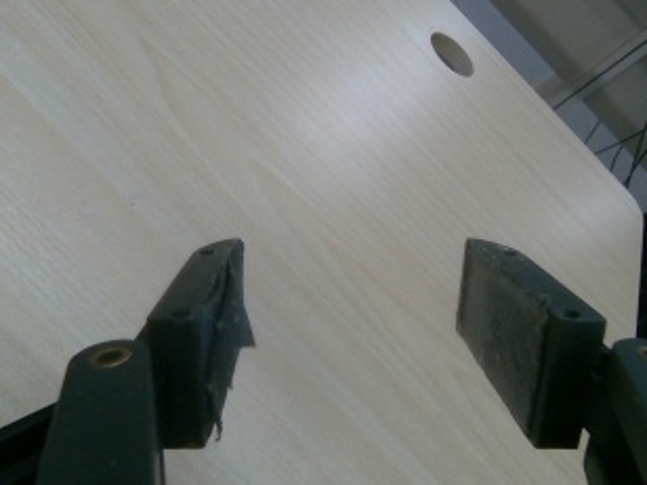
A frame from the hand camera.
From the lens, pixel [374, 303] is about 23.7cm away.
Seen from the camera, pixel [141, 223] lies at a depth of 18.7cm.
Pixel [59, 61] appears at a camera distance of 19.8cm.
Comparing pixel [164, 242] with pixel [238, 95], the nearer to the camera is pixel [164, 242].
The range from the camera to pixel [324, 343] is 21.0cm.
